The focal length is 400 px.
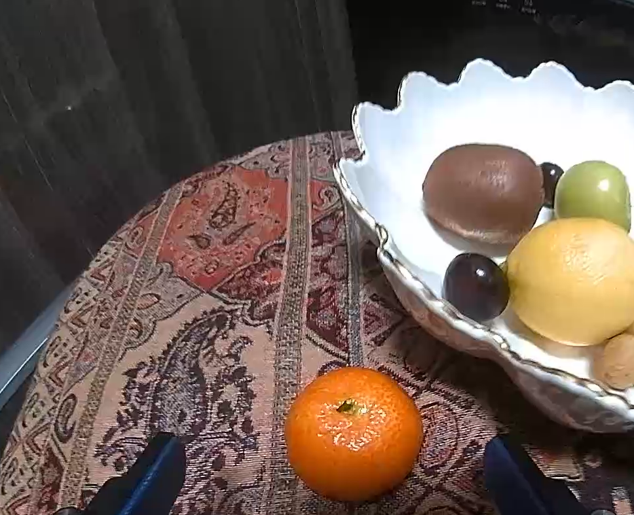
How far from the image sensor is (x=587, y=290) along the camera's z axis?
12.3 centimetres

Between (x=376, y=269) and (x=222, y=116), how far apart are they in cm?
30.9

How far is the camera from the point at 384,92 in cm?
51.4

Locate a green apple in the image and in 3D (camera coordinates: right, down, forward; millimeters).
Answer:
(594,196), at (139, -37, 169)

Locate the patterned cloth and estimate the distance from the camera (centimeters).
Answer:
(234, 301), 21.0 centimeters

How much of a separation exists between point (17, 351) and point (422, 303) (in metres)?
0.38

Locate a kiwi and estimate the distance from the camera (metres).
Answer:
[483, 193], 0.178 metres

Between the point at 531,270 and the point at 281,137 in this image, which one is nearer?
the point at 531,270

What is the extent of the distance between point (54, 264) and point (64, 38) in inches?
8.09

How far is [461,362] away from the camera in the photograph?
0.16m

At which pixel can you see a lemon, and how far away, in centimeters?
(578, 281), 12.5 centimeters

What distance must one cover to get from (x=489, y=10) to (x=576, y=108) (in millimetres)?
194

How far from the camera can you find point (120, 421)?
16.6cm

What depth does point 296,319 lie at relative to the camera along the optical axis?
0.19m

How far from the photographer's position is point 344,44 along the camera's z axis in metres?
0.50

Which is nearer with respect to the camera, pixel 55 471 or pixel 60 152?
pixel 55 471

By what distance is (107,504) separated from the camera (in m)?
0.07

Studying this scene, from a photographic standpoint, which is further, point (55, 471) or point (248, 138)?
point (248, 138)

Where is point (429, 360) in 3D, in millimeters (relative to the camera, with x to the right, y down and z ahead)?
(49, 44, 166)

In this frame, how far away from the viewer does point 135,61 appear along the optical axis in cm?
32.2

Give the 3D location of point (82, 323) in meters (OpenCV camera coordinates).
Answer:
(-0.151, 0.036, 0.224)
